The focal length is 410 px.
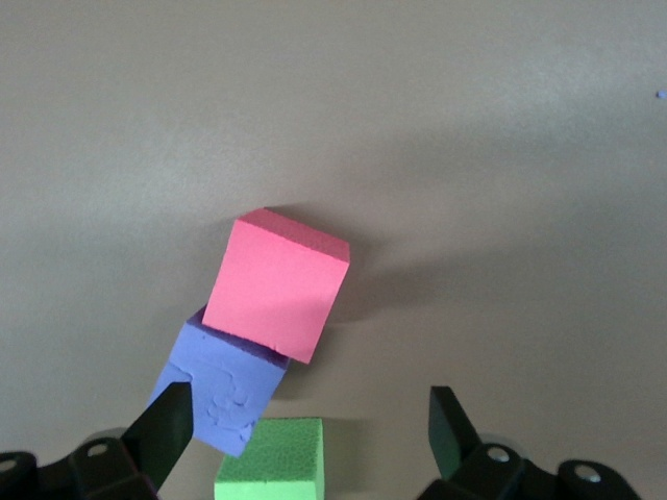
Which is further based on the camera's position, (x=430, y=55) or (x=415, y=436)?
(x=415, y=436)

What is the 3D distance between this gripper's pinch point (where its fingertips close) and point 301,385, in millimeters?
121

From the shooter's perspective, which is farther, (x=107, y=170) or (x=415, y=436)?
(x=415, y=436)

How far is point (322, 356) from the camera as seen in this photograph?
0.276m

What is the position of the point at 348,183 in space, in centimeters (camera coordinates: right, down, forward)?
(0.7, -4.4, 25.1)

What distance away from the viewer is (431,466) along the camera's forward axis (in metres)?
0.290

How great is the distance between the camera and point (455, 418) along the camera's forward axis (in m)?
0.125

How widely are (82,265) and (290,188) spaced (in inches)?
5.91

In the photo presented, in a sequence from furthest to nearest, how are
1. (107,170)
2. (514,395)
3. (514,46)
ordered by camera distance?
(514,395), (107,170), (514,46)

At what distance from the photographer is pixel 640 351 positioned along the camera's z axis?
266 millimetres

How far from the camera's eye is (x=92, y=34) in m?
0.238

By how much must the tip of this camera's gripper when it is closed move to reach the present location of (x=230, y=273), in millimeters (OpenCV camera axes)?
(-43, -53, 39)

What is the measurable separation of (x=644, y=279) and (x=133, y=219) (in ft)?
1.085

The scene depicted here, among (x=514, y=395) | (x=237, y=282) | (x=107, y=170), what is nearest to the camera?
(x=237, y=282)

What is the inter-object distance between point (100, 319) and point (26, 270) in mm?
58

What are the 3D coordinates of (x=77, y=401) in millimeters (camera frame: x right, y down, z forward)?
(-188, 107, 291)

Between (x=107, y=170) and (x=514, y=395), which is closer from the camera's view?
(x=107, y=170)

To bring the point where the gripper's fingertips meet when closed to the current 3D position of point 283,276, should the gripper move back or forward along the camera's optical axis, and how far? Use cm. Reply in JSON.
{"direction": "forward", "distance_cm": 3.9}

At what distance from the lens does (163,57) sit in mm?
240

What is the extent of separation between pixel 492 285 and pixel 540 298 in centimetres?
3.3

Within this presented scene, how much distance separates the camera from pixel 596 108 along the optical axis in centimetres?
23.6

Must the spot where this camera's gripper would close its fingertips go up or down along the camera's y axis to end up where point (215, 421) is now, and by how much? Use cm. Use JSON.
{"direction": "down", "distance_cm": 3.0}

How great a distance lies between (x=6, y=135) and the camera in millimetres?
253

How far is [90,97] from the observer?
0.246 m

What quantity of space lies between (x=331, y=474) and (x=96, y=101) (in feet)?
0.977

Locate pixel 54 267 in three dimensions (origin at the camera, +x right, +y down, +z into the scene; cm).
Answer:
(-19.0, 0.9, 27.0)
